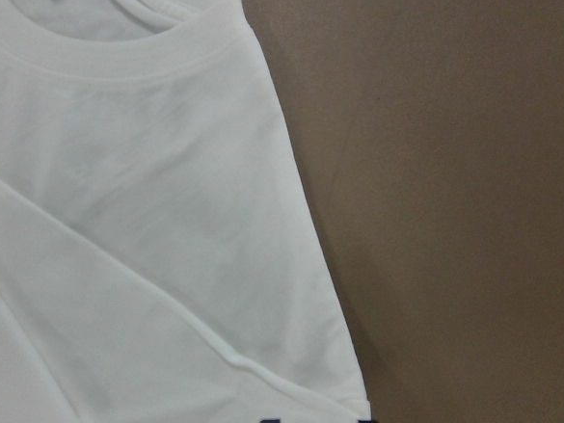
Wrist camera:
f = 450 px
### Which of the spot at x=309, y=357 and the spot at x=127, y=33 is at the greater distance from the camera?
spot at x=127, y=33

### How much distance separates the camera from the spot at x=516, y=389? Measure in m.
0.190

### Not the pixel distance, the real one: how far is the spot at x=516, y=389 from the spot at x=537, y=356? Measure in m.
0.017

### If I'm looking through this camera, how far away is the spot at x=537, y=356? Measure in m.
0.191

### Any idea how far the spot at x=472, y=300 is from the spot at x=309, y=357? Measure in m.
0.076

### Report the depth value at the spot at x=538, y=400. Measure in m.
0.189

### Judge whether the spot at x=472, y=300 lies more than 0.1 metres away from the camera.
Yes

